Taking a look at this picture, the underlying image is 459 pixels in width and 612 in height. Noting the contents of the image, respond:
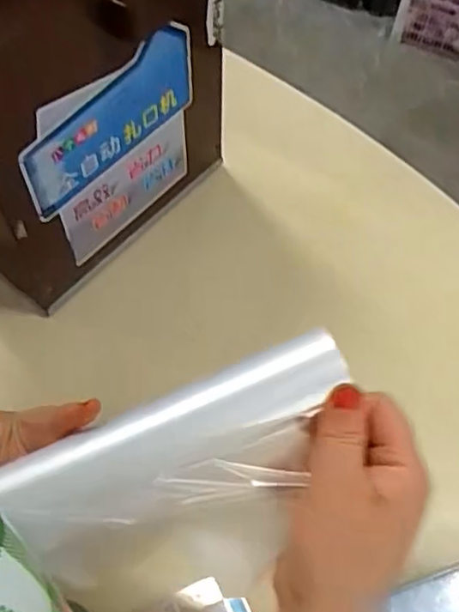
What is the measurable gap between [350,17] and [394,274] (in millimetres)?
1545

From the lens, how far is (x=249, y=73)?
0.974m

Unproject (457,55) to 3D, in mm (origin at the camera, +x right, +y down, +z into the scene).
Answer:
(628, -695, 1864)

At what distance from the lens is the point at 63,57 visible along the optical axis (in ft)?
1.835

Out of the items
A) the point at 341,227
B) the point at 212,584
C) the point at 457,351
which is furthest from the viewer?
the point at 341,227

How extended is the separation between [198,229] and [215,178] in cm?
7.9

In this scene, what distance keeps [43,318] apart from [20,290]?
0.046 m

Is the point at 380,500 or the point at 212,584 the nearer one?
the point at 380,500

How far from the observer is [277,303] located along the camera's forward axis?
2.747 feet

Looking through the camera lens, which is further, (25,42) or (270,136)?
(270,136)

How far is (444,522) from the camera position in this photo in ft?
2.163

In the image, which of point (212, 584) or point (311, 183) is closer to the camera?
point (212, 584)

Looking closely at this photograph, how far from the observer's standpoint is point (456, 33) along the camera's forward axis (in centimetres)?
184.8

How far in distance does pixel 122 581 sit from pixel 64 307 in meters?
0.327

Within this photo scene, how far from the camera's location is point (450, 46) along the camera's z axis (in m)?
1.859

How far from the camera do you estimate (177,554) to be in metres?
0.614

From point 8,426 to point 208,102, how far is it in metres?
0.462

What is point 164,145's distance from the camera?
0.747 metres

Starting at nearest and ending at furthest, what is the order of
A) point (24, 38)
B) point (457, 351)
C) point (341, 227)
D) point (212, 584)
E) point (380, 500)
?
point (380, 500)
point (24, 38)
point (212, 584)
point (457, 351)
point (341, 227)

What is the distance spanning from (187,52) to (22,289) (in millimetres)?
331

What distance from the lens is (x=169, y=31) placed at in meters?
0.626

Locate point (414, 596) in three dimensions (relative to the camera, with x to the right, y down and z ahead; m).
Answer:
(0.136, 0.215, 0.476)

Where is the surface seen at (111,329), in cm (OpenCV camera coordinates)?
(-14.6, 2.9, 77.7)
